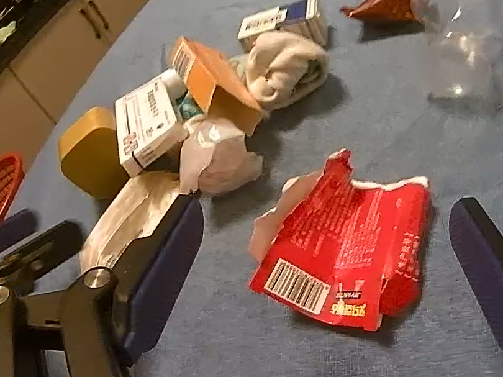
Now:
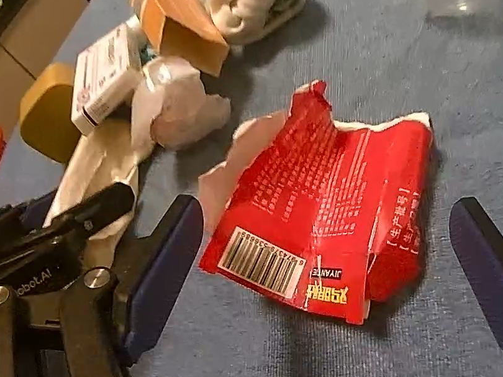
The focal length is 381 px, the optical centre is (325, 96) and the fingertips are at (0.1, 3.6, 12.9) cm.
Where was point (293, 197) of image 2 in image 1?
[321, 238]
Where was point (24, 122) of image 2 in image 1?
[65, 158]
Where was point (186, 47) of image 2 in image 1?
[226, 109]
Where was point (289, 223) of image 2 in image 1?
[318, 257]
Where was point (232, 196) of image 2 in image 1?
[277, 235]
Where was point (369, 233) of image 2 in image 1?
[383, 264]
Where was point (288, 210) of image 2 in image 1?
[317, 247]
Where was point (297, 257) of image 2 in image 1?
[324, 283]
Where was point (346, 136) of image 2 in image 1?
[362, 193]
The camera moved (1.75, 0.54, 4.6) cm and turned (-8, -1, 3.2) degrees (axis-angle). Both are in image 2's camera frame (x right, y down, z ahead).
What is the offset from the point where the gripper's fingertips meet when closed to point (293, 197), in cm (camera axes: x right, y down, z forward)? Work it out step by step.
Same point in image 1: (321, 238)
Lens distortion: small
With the camera's turn undone = (321, 238) rotated by (8, 1, -3.2) degrees = (334, 180)
Shift in x = 334 − 293 = 41 px
Pixels from centre = 334 − 325 = 9 px
Depth = (focal length × move right − pixels from centre × move ahead) / shift = (381 × 1.75 − 9 × 4.6) / 41 = (666.75 − 41.4) / 41 = 625.35 / 41 = 15.3 cm
Right of the camera = (x − centre x) × depth / focal length = (293 − 325) × 15.3 / 381 = -1.3 cm
Down from the camera = (y − centre y) × depth / focal length = (197 − 96) × 15.3 / 381 = 4.1 cm
From the fingertips = (right, down, depth) − fingertips = (-1.3, 4.1, 15.3) − (0.1, 3.6, 12.9) = (-1.4, 0.5, 2.4) cm
Between the fingers? no
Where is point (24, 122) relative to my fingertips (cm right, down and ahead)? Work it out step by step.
Same point in image 1: (65, 158)
Lens distortion: too large to triangulate
Depth ≈ 21.0 cm
Right of the camera ≈ -21.6 cm
Down from the camera ≈ 1.9 cm
From the fingertips = (right, down, depth) − fingertips = (-21.6, 1.9, 21.0) − (0.1, 3.6, 12.9) = (-21.7, -1.7, 8.1) cm
Between the fingers? no
